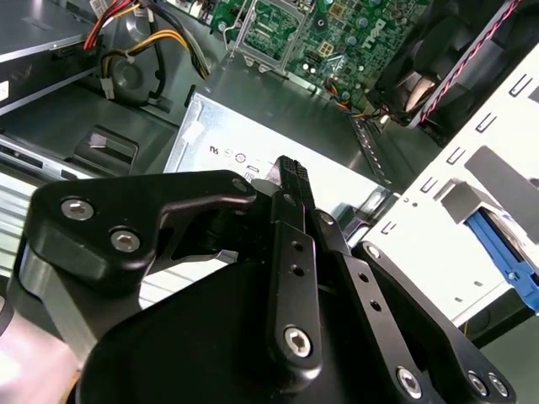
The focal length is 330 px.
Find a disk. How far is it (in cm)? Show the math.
Pixel: (509, 265)
Edge pixels: (498, 268), (522, 250)
Apparent span = sqrt((522 - 498)**2 + (268 - 250)**2) = 30 px
Physical span ~ 2.6 cm
Depth = focal length * physical span / apparent span = 330 * 2.6 / 30 = 28.6 cm
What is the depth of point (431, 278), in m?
0.480
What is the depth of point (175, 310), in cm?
6.8
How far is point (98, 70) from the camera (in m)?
0.321
